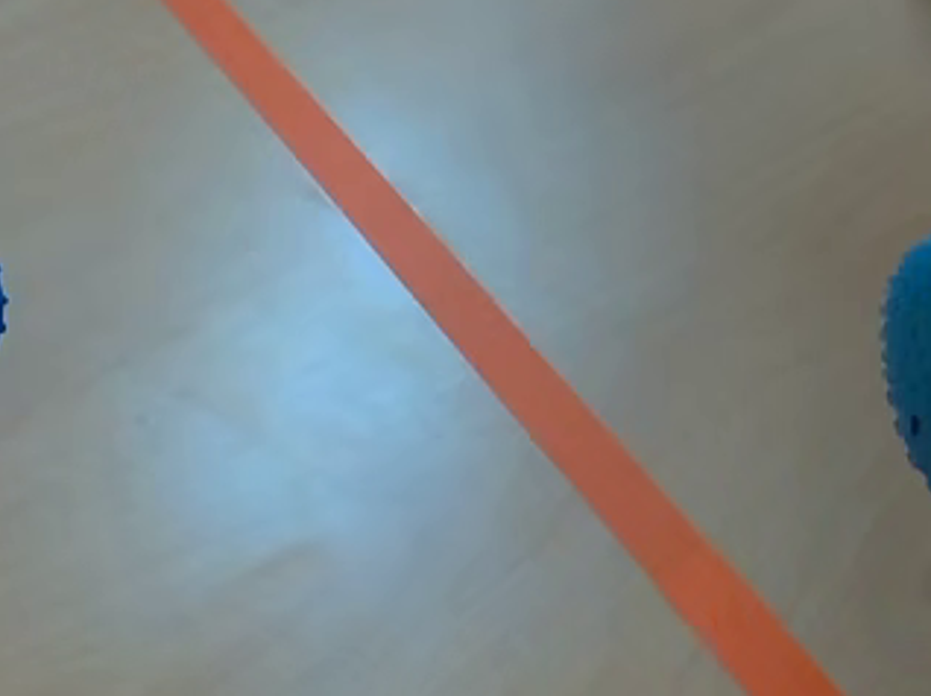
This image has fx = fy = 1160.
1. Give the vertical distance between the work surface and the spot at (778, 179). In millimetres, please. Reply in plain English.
Its height is 0 millimeters.
